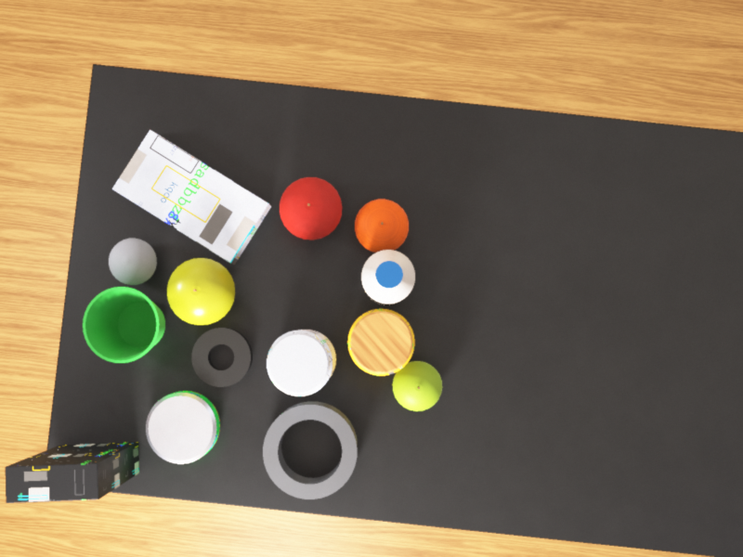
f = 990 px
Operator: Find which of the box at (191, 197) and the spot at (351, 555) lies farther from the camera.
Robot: the spot at (351, 555)
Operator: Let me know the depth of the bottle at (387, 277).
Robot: 107.1 centimetres
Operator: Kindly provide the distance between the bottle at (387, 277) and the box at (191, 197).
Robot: 28.1 centimetres
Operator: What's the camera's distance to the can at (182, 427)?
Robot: 117.8 centimetres
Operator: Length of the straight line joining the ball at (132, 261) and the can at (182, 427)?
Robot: 20.7 centimetres
